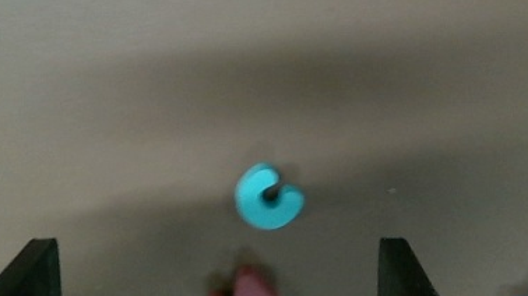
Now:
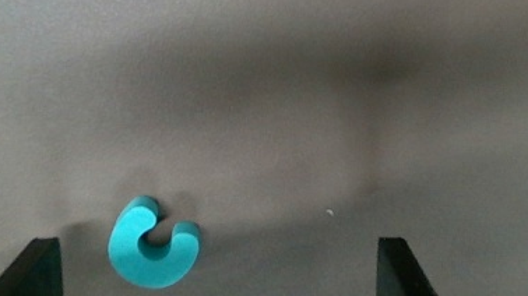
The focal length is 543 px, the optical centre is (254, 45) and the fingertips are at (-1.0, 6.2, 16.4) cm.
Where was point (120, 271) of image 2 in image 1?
[242, 214]
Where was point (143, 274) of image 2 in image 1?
[258, 218]
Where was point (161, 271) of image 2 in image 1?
[271, 217]
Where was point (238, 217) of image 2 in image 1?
[337, 182]
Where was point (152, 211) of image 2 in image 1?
[275, 173]
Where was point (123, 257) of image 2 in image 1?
[246, 204]
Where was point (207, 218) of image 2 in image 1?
[310, 182]
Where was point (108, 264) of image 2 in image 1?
[231, 209]
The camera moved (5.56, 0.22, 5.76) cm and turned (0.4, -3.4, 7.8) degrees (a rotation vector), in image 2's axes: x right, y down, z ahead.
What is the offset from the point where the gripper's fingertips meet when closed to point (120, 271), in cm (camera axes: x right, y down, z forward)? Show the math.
Same point in image 1: (242, 214)
Lens distortion: small
Without the rotation = (242, 214) rotated by (-0.4, 3.4, -7.8) degrees = (298, 216)
Disparity in x = 298 - 120 = 178 px
Pixels from centre = 298 - 254 = 44 px
Depth = (focal length × move right - pixels from centre × move ahead) / disparity = (543 × 5.56 - 44 × 5.76) / 178 = (3019.08 - 253.44) / 178 = 2765.64 / 178 = 15.5 cm
Right of the camera = (x - centre x) × depth / focal length = (120 - 254) × 15.5 / 543 = -3.8 cm
Down from the camera = (y - centre y) × depth / focal length = (271 - 45) × 15.5 / 543 = 6.5 cm
From the fingertips = (right, down, depth) - fingertips = (-3.8, 6.5, 15.5) - (-1.0, 6.2, 16.4) = (-2.8, 0.3, -0.9) cm
Would the fingertips close on that exact spot? maybe
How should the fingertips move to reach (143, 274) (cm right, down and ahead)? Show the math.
Same point in image 1: (258, 218)
Lens distortion: small
Without the rotation = (258, 218) rotated by (-0.4, 3.4, -7.8) degrees = (314, 218)
Disparity in x = 314 - 143 = 171 px
Pixels from centre = 314 - 254 = 60 px
Depth = (focal length × move right - pixels from centre × move ahead) / disparity = (543 × 5.56 - 60 × 5.76) / 171 = (3019.08 - 345.6) / 171 = 2673.48 / 171 = 15.6 cm
Right of the camera = (x - centre x) × depth / focal length = (143 - 254) × 15.6 / 543 = -3.2 cm
Down from the camera = (y - centre y) × depth / focal length = (274 - 45) × 15.6 / 543 = 6.6 cm
From the fingertips = (right, down, depth) - fingertips = (-3.2, 6.6, 15.6) - (-1.0, 6.2, 16.4) = (-2.2, 0.4, -0.8) cm
Would the fingertips close on that exact spot? maybe
